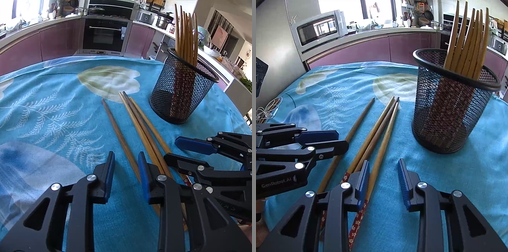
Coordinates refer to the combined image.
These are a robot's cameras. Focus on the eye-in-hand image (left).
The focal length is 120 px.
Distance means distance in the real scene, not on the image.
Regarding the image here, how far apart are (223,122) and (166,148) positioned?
0.221 m

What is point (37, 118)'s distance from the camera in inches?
5.23

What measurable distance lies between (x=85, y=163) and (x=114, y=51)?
2.406 metres

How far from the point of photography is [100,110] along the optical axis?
0.167m

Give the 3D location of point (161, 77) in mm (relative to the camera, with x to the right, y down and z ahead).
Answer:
(54, -75, 167)

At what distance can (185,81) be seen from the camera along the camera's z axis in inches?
5.26

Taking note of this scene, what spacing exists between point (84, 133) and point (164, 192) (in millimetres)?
112

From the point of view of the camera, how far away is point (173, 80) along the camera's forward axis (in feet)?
0.477

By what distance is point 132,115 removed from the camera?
0.173 m

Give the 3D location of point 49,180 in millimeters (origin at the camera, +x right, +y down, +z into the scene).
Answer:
(-79, 56, 96)

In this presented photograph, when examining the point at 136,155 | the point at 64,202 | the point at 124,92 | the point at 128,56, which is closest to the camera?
the point at 64,202

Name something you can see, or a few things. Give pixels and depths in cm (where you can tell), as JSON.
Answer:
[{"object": "oven", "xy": [105, 36], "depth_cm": 171.8}, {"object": "table", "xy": [46, 108], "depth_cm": 14.5}, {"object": "single chopstick", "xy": [118, 133], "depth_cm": 15.0}, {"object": "black mesh holder", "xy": [182, 93]}]

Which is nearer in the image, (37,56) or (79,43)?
(37,56)

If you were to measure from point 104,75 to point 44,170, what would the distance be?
202 millimetres

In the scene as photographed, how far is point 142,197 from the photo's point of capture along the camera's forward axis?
110 mm

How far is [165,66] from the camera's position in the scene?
0.501ft

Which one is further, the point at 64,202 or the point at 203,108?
the point at 203,108

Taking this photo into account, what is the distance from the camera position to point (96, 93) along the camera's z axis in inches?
7.37
